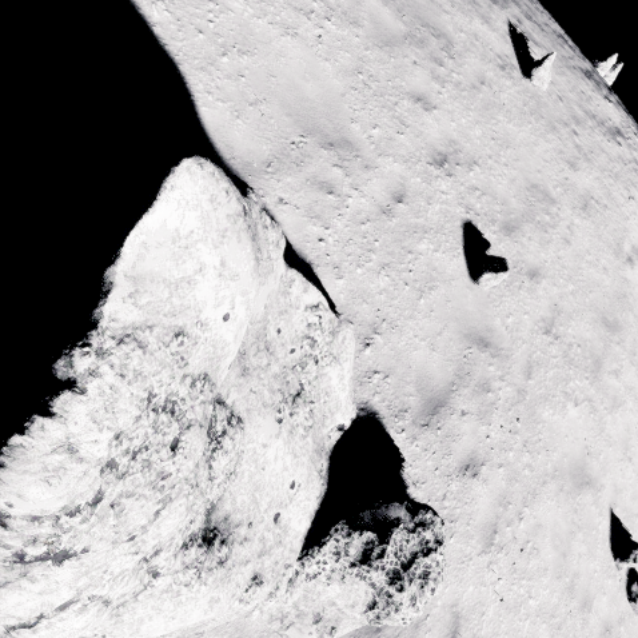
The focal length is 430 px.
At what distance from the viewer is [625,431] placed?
10034 millimetres

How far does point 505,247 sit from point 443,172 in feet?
6.51

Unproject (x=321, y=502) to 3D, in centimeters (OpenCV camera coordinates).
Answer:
(3, 187, 441)

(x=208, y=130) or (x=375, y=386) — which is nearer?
(x=208, y=130)

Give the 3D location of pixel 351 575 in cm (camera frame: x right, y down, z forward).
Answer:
(33, 254, 429)

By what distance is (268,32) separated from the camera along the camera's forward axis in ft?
18.6

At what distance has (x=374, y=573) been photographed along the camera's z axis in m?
4.30

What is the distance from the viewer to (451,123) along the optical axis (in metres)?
7.71

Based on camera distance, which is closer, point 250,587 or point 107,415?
point 107,415

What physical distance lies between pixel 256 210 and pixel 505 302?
19.8ft

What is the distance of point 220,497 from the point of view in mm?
3375

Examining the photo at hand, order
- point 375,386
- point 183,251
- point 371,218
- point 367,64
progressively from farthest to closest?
point 367,64 > point 371,218 > point 375,386 > point 183,251

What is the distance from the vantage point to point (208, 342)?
2.44 metres

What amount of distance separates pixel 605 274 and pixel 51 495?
12.6 metres

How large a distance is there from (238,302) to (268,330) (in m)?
1.45

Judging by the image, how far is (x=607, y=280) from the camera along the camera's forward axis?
10.8m

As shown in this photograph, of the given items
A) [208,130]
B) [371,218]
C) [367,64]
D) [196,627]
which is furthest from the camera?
[367,64]

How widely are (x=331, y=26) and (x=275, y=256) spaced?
194 inches

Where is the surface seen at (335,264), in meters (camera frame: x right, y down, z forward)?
(0.23, -0.72, 5.60)

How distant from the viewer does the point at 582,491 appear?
825 centimetres

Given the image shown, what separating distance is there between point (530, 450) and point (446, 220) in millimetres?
4289

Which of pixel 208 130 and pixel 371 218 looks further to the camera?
pixel 371 218

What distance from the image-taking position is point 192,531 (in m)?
3.06
